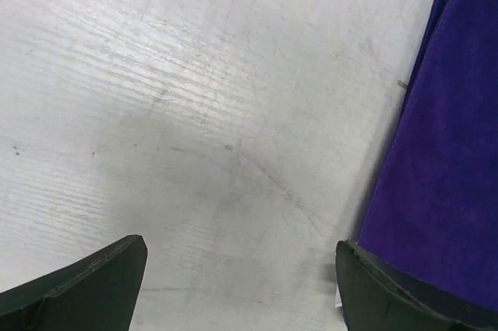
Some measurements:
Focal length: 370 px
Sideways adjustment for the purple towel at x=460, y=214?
15.7 centimetres right
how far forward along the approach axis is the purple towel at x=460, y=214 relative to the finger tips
8.5 centimetres
